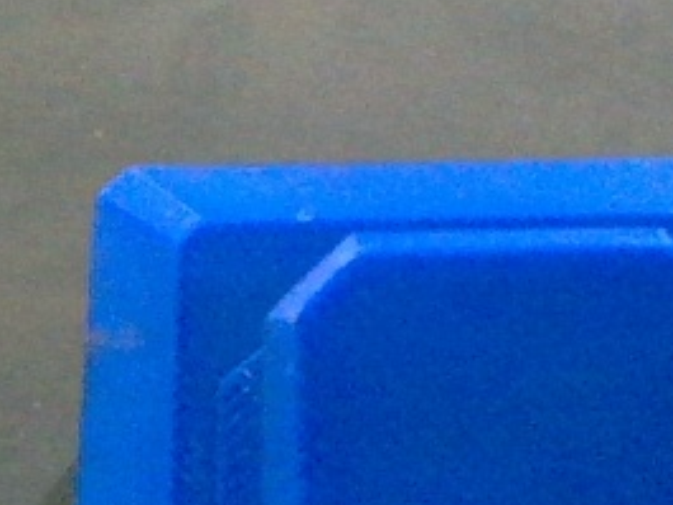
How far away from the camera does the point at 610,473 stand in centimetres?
6.3

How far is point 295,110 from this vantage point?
0.65m

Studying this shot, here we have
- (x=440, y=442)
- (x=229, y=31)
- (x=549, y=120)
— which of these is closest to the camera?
(x=440, y=442)

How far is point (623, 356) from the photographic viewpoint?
63 millimetres

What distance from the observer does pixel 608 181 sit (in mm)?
69

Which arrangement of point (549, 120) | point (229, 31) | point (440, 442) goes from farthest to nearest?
point (229, 31) > point (549, 120) > point (440, 442)

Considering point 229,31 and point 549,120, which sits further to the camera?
point 229,31

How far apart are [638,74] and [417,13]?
7.21 inches

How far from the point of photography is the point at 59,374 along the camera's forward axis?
424 millimetres

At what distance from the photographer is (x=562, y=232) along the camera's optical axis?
0.06m

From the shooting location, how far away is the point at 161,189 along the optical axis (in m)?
0.07

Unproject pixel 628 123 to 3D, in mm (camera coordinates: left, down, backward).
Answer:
(-187, -84, -658)

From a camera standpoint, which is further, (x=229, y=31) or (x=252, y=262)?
(x=229, y=31)

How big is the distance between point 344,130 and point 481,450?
57.3 centimetres

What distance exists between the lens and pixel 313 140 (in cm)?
61.7

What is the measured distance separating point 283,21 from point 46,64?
0.607 feet

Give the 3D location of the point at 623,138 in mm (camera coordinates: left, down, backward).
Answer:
(-177, -71, -634)

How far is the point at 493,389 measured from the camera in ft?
0.21

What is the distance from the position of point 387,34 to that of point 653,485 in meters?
0.73

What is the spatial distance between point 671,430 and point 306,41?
27.89 inches

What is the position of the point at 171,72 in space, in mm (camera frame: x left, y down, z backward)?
(112, -122, -690)

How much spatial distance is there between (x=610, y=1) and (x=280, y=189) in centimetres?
84.4
